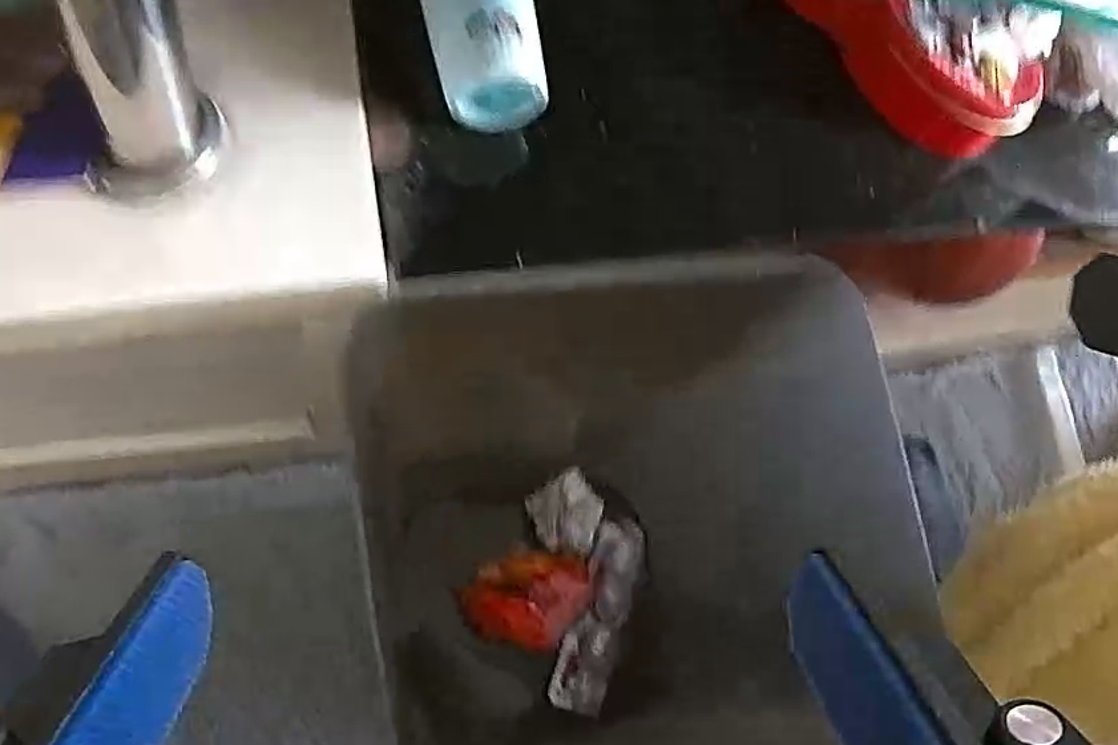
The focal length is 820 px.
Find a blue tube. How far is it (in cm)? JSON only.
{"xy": [485, 43], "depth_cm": 28.1}
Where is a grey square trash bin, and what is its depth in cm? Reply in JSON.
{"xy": [771, 349], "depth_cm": 27.9}
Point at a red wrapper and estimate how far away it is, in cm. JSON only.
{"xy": [525, 597], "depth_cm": 23.3}
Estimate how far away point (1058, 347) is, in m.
0.601
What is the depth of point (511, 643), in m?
0.227
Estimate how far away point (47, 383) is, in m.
0.293
